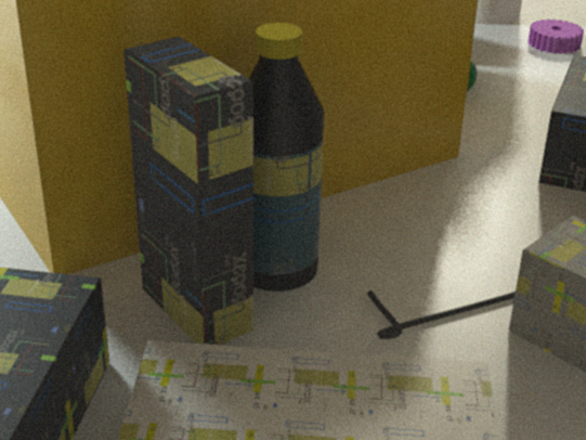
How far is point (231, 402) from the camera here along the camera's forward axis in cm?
57.3

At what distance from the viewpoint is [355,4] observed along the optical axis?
74.3 cm

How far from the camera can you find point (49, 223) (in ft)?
2.267

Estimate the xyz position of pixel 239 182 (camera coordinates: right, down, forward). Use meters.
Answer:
(-0.033, -0.023, 0.599)

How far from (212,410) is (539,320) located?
230 millimetres

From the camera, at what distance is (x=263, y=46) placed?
0.628m

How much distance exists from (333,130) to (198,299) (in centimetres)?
22.4

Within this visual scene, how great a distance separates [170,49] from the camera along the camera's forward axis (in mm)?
607

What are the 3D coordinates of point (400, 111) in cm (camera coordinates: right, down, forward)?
(9.0, -9.1, 82.0)

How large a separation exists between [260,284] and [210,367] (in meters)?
0.120

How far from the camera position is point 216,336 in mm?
648

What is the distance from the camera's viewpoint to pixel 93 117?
2.197 feet

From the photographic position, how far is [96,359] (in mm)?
609
